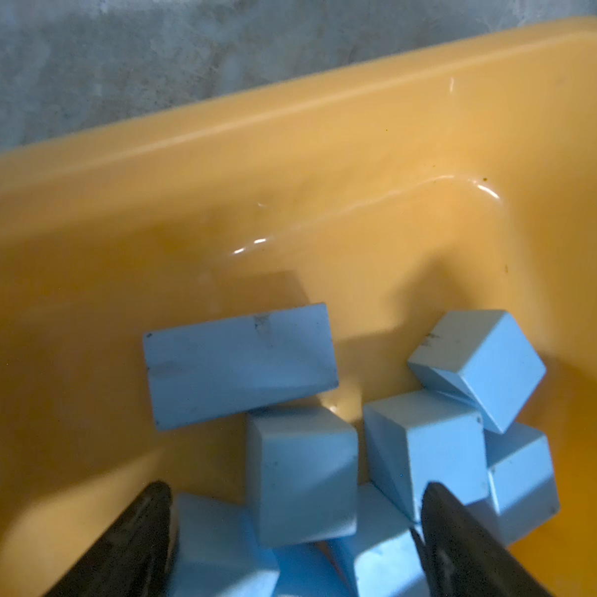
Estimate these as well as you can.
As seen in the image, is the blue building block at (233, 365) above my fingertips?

Yes.

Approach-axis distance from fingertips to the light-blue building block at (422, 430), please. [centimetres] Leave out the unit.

2.0

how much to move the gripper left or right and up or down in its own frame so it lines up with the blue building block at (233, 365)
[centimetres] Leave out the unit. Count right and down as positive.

[-2.0, -2.4]

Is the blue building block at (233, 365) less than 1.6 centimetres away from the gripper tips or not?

No.

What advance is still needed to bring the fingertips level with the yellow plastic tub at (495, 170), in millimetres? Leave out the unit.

100

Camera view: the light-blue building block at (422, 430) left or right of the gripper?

right

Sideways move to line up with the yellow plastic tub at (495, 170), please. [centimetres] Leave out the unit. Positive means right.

9.2

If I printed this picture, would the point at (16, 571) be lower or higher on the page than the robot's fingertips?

Lower.

